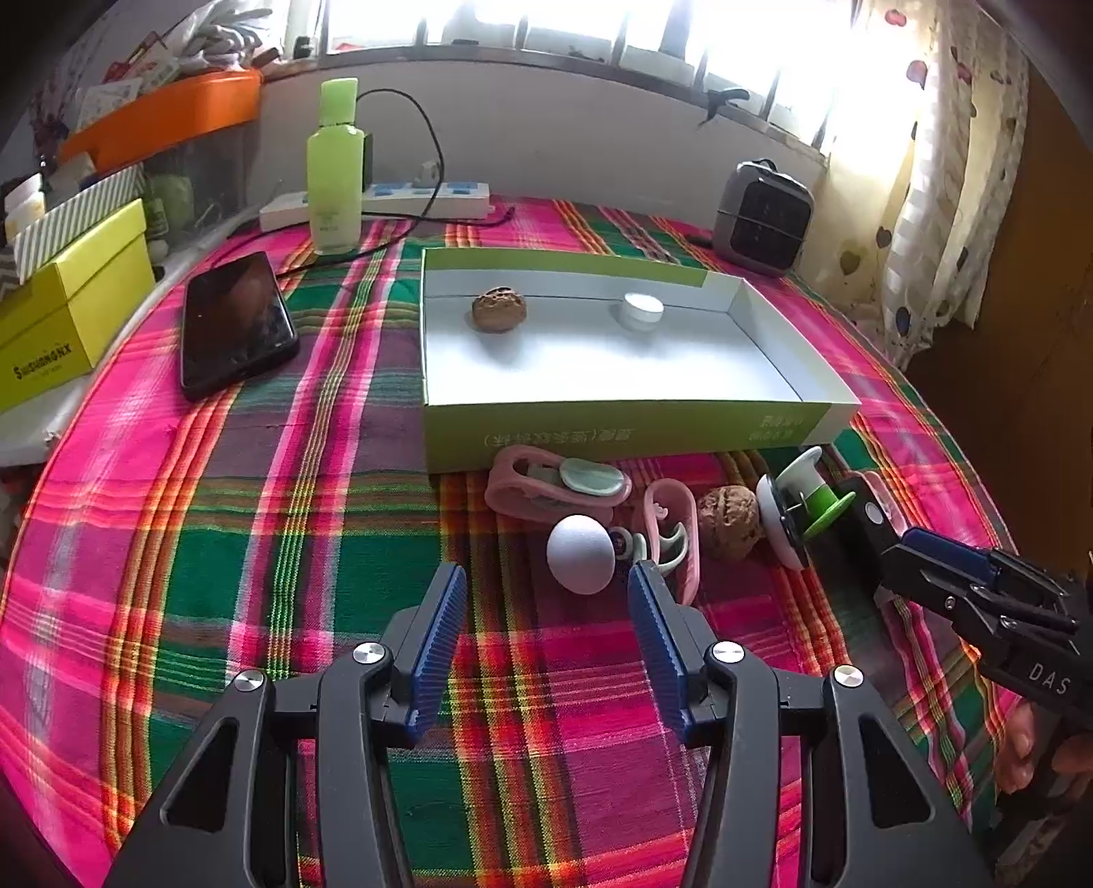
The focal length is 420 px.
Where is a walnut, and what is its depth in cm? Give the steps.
Position in the image: (499, 309)
Edge pixels: (471, 309), (526, 309)
Apparent size = 526 - 471 = 55 px
Actual size ≈ 3.0 cm
Distance = focal length · actual size / apparent size = 420 · 3.0 / 55 = 22.9 cm
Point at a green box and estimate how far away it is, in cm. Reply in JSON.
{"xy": [723, 374], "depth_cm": 24.5}
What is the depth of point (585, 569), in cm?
12.6
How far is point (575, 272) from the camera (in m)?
0.257
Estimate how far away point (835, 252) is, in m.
0.558
